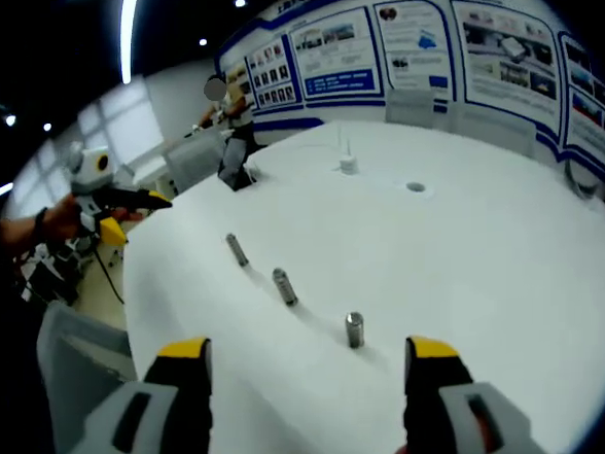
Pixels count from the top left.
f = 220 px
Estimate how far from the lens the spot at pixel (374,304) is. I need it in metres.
The camera is 0.227 m from the spot at pixel (374,304).
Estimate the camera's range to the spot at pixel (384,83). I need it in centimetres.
Roughly 172.3 cm.
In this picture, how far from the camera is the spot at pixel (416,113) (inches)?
That's 57.6 in.
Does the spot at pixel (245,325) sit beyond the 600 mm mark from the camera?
No
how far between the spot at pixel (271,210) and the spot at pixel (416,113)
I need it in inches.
Around 67.5 in, point to point.
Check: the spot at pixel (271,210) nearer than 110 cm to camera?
Yes
